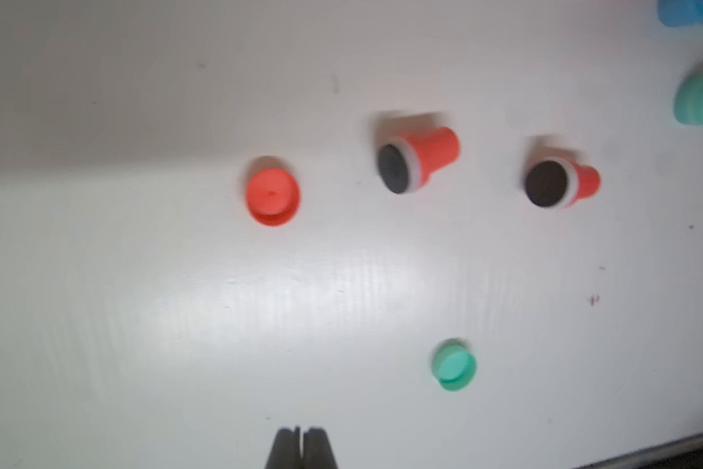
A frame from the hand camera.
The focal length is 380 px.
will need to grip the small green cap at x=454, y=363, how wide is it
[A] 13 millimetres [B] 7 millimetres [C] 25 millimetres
[C]
